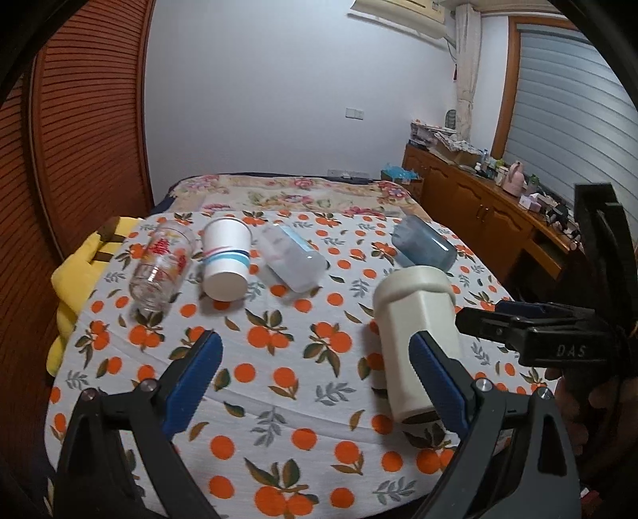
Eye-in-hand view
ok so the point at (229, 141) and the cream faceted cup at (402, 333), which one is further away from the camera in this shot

point at (229, 141)

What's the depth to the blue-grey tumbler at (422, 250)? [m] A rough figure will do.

0.35

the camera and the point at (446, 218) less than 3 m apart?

yes

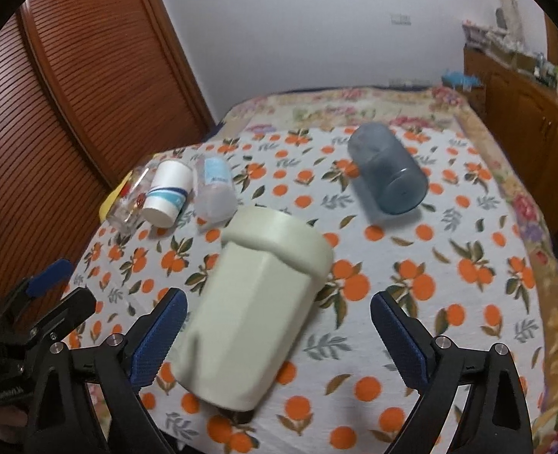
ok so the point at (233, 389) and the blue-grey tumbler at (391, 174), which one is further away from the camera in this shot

blue-grey tumbler at (391, 174)

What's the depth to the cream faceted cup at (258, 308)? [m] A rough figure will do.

0.14

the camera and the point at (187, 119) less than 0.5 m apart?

no

